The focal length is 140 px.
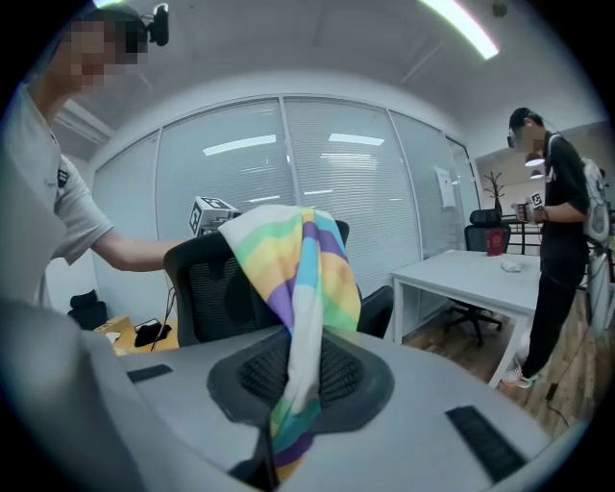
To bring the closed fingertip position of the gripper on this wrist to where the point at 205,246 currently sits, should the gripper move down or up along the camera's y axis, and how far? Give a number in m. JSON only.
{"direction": "up", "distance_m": 0.058}

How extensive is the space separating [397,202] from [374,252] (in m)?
0.492

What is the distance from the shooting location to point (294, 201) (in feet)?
3.090

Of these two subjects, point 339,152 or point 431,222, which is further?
point 431,222

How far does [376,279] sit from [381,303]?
3.159 ft

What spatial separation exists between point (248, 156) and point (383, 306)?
3.683 ft

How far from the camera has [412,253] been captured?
1152 mm

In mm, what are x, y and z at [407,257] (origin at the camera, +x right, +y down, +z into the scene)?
(899, 53, 1144)

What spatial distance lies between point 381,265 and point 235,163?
52.46 inches

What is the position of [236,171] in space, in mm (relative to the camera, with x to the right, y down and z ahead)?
(-474, -539, 855)

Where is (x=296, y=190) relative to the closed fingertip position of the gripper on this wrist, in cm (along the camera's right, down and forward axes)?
(-6.5, -46.1, 82.9)

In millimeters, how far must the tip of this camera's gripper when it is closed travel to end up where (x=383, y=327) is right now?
274

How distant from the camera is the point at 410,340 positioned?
3.598ft

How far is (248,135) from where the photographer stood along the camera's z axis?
0.845 metres

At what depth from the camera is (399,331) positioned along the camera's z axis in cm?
112.8

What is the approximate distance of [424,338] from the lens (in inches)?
41.31

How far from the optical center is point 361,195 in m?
1.028

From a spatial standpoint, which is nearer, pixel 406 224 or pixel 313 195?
pixel 313 195

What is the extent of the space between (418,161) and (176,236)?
2204 millimetres

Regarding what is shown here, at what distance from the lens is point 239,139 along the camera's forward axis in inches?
32.97

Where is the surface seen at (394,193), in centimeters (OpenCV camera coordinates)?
(74.4, -49.0, 108.1)

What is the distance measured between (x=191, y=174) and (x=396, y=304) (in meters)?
1.897

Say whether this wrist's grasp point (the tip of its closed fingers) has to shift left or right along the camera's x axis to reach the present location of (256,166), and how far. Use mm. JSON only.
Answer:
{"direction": "left", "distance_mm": 339}

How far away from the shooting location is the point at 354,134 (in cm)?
98.7

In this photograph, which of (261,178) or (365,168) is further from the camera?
(365,168)
